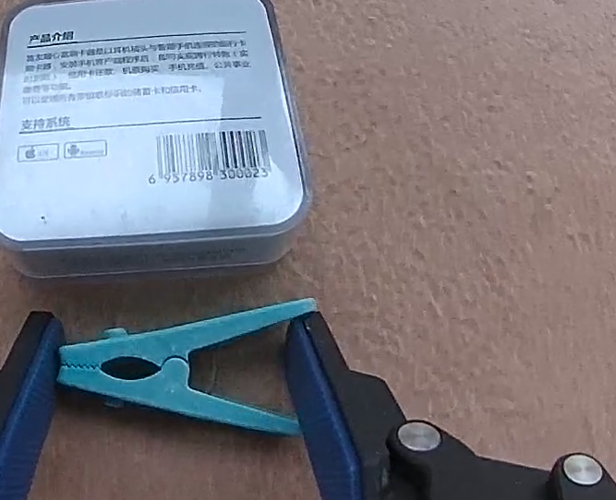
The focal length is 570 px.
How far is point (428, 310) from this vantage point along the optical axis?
0.14 m

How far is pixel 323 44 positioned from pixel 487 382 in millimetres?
105

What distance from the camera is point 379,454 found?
0.08 metres

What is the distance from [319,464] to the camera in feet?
0.31

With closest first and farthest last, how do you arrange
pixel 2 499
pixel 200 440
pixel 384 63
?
1. pixel 2 499
2. pixel 200 440
3. pixel 384 63

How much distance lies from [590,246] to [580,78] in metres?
0.06

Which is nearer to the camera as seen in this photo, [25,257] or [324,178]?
[25,257]

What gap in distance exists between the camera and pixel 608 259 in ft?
0.52

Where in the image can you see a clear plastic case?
(148, 139)

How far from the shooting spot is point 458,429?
13.2 centimetres

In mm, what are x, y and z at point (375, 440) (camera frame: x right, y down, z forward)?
(12, 30, 86)

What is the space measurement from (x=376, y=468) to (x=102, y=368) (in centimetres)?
6.2

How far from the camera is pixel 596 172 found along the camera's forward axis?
0.17 meters

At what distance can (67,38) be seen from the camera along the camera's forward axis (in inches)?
4.67

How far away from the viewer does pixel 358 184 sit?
0.15 m

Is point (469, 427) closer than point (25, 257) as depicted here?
No

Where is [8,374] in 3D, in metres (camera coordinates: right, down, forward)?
(-0.052, 0.024, 0.090)

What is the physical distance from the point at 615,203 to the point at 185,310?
13.7 cm

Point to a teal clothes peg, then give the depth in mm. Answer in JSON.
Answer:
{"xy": [162, 375], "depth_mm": 113}
